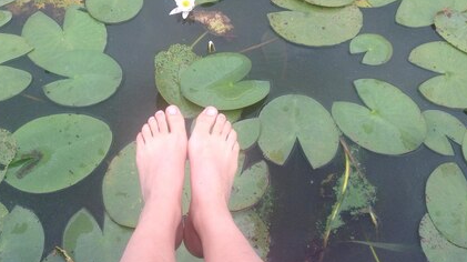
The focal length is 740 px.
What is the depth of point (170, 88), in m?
1.429
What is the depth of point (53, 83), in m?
1.431
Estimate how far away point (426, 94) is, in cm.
143.3
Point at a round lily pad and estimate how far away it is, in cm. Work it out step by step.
Position in the image: (58, 152)
Edge pixels: (6, 177), (108, 128)
Span in pixels = sqrt((108 - 6)^2 + (177 - 128)^2) = 113 px
Actual span: about 20.5 cm
Distance from the camera = focal length * actual span / span in pixels = 740 * 20.5 / 113 = 134.2 cm
